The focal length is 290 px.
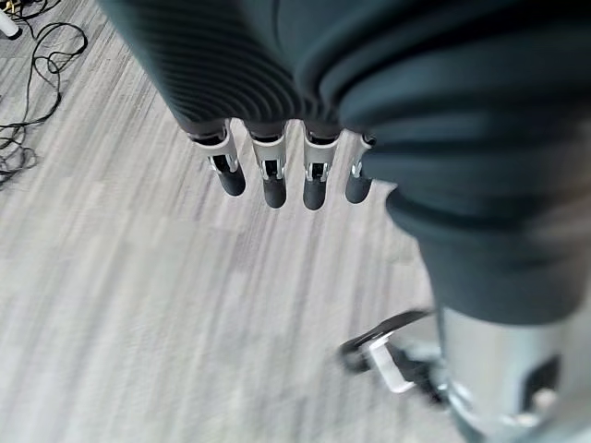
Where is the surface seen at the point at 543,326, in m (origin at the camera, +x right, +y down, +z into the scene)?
(0.063, 0.023, 0.076)

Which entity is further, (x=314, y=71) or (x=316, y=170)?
(x=316, y=170)

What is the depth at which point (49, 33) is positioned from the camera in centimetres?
85.4

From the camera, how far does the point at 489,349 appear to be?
0.307 feet

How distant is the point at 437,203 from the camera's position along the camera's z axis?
69 mm

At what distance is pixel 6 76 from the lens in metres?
0.84

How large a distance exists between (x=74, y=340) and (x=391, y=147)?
0.76 metres

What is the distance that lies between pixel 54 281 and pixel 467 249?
0.84m

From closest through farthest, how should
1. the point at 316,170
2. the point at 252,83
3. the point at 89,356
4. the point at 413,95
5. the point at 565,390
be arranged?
1. the point at 413,95
2. the point at 252,83
3. the point at 565,390
4. the point at 316,170
5. the point at 89,356

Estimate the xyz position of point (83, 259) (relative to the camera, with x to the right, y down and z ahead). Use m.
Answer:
(-0.491, 0.050, 0.651)

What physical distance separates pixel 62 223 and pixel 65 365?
325 mm

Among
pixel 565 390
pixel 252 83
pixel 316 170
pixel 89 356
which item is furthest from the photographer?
pixel 89 356

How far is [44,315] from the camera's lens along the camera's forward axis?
63.4 centimetres

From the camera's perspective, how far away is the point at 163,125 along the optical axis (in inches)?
28.10

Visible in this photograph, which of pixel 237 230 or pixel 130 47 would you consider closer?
pixel 130 47

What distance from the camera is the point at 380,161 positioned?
0.238 feet

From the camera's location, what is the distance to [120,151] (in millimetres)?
720

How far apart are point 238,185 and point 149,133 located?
683 mm

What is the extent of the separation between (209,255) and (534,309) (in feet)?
1.95

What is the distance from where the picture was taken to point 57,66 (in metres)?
0.82

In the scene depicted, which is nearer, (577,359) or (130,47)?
(130,47)

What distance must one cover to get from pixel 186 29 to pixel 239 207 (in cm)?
57.2

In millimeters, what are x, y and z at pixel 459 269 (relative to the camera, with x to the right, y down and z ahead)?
(41, 8, 75)
